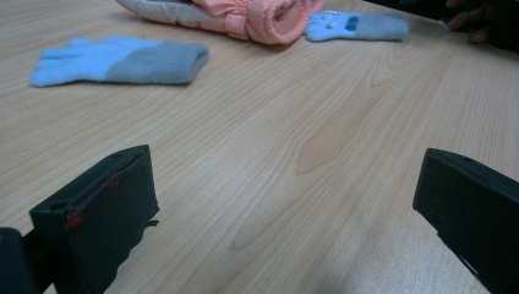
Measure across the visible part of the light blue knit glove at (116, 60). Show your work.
Actual size ≈ 13.8 cm
Opposite edges: (36, 62), (205, 59)
Size in the image = √((205 − 36)² + (62 − 59)²) = 169 px
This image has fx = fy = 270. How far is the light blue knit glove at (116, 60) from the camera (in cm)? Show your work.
Distance = focal length × actual size ÷ size in the image = 270 × 13.8 ÷ 169 = 22.0 cm
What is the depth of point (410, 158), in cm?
17.4
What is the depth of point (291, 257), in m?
0.123
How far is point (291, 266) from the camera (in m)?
0.120
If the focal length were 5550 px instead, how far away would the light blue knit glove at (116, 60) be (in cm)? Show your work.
Distance = focal length × actual size ÷ size in the image = 5550 × 13.8 ÷ 169 = 453.2 cm
